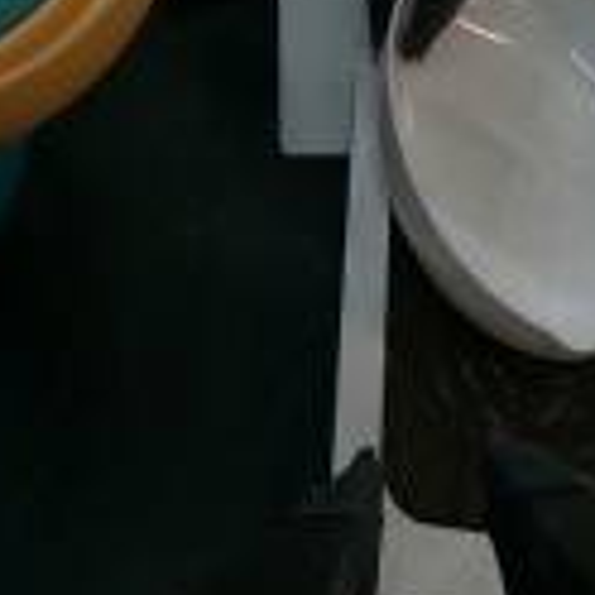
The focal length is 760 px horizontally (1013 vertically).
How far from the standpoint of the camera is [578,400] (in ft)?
0.759

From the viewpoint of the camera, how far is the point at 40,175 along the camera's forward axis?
26.2cm

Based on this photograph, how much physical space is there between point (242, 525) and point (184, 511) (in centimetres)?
1.8

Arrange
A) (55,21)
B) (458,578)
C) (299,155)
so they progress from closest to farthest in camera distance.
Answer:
(55,21) < (458,578) < (299,155)

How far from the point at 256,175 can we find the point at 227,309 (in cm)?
4.1

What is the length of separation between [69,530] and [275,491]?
61 millimetres

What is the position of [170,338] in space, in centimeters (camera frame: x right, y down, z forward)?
(-4.0, 1.0, 25.2)

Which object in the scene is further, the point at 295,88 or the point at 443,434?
the point at 295,88

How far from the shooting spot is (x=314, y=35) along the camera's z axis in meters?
0.292

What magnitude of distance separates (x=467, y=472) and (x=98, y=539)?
11.0cm

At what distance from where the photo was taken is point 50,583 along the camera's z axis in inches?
8.83

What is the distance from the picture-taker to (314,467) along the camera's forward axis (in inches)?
9.69

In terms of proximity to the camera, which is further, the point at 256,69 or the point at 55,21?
the point at 256,69

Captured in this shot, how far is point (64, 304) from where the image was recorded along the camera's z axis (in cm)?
25.0

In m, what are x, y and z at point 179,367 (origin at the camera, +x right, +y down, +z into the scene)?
(-0.037, 0.017, 0.250)

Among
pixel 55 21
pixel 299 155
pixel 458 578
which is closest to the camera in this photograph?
pixel 55 21

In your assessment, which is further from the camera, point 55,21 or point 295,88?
point 295,88

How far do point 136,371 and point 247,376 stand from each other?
0.112ft

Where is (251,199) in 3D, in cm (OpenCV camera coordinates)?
(-1.5, -2.6, 27.3)

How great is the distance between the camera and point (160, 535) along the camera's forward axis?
0.233m

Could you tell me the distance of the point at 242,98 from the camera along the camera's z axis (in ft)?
0.934

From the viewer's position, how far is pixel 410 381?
224 millimetres

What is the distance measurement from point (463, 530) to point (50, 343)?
0.133 m
